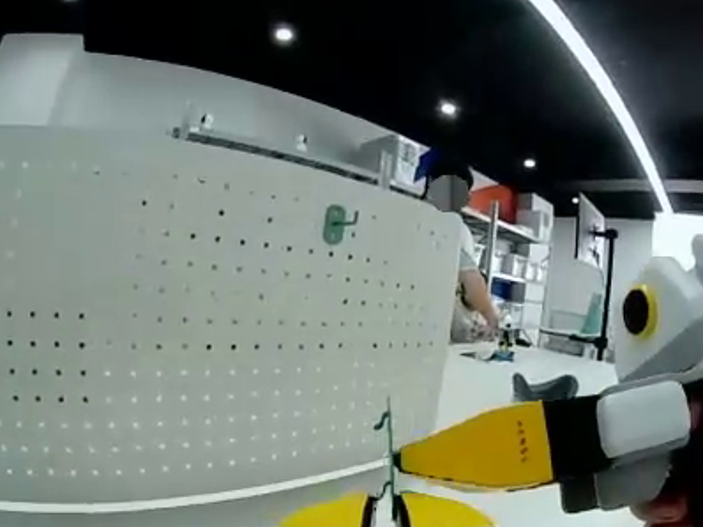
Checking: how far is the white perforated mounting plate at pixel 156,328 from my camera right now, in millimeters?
310 millimeters
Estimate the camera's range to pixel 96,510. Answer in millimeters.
254 millimeters
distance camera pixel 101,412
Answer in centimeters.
27.4 centimeters
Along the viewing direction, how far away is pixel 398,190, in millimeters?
3011 millimeters
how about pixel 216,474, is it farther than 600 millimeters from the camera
no
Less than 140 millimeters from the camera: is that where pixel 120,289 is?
no
